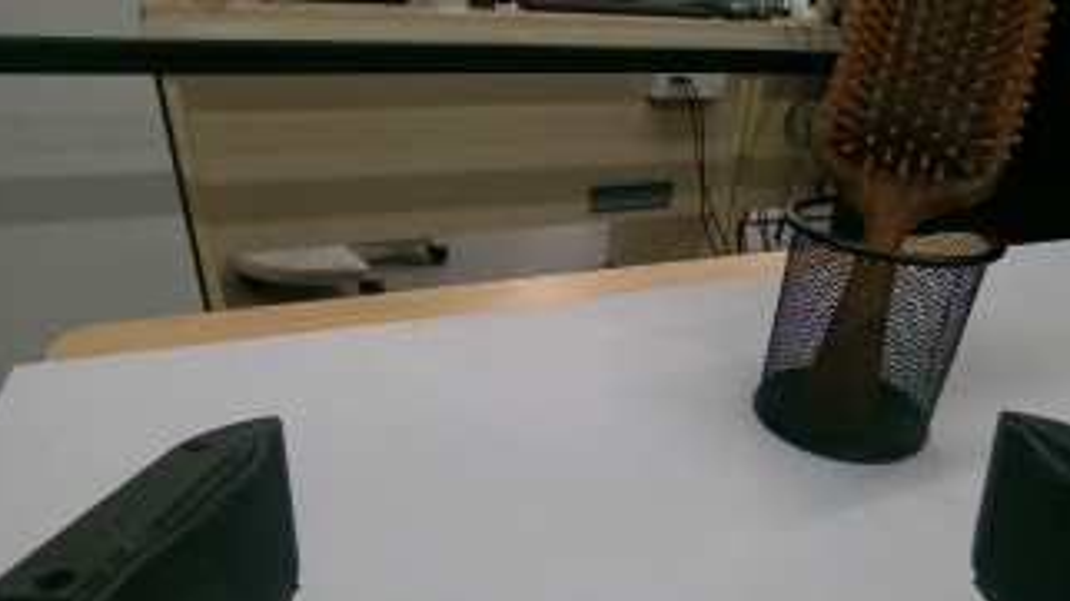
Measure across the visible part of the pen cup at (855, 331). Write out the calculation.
Real span ≈ 7.5 cm
Edges: (776, 317), (956, 349)
Span in the image = √((956 - 776)² + (349 - 317)²) = 183 px
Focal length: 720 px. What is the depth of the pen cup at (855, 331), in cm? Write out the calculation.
Depth = focal length × real span / span in the image = 720 × 7.5 / 183 = 29.5 cm
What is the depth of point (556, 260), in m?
2.26
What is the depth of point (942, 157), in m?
0.31
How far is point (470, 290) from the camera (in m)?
0.53
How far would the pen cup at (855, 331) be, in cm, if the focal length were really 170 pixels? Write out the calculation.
Depth = focal length × real span / span in the image = 170 × 7.5 / 183 = 7.0 cm
